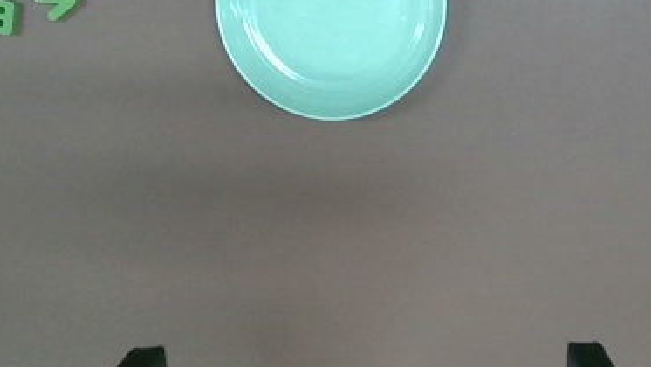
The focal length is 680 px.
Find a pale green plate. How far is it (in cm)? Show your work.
Location: (328, 0)
Endpoints: (217, 3), (445, 3)
Apparent size = 445 - 217 = 228 px
Real size ≈ 19.7 cm
Depth = focal length * real size / apparent size = 680 * 19.7 / 228 = 58.8 cm
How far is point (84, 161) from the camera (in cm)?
63.5
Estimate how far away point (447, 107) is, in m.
0.619
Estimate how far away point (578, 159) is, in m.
0.624
